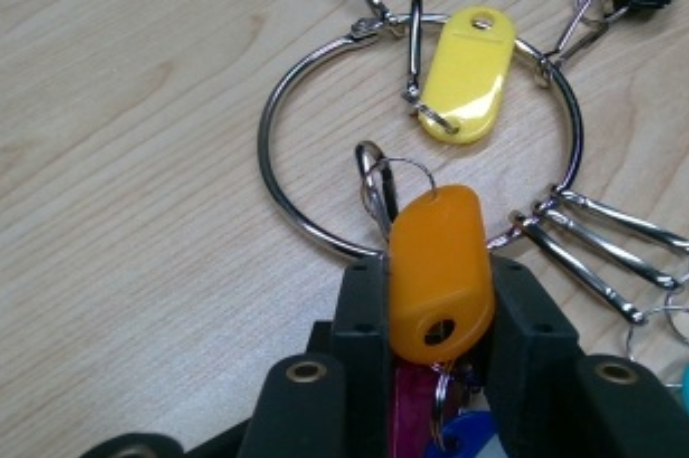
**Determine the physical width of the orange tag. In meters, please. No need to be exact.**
about 0.02 m

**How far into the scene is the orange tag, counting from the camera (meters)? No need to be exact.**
about 0.08 m

